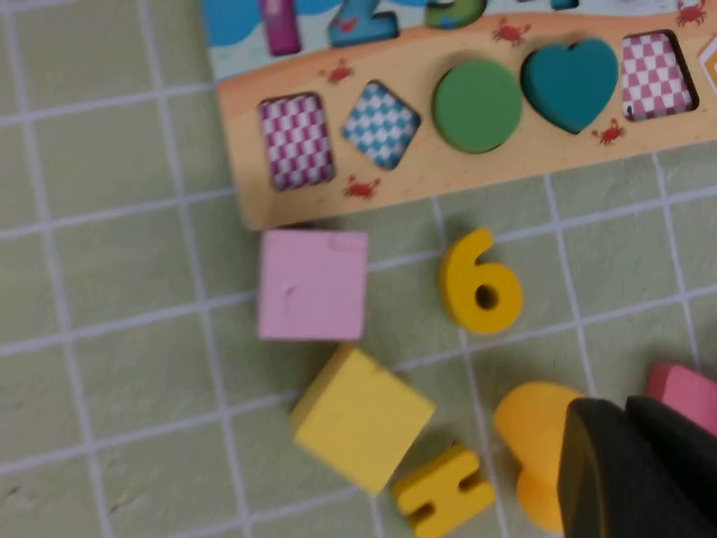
Operator: Does the pink cube at (312, 286) fit in 1.5 cm of space side to side? True or false?
Robot: false
Operator: What distance separates the yellow cube at (360, 417) from the camera? Use centimetres. Answer in a sentence.
Robot: It's 24 cm away.
Operator: how far apart the pink cube at (312, 286) and the yellow cube at (360, 417)
Use centimetres. Tell me briefly.
Robot: Around 5 cm, point to point.
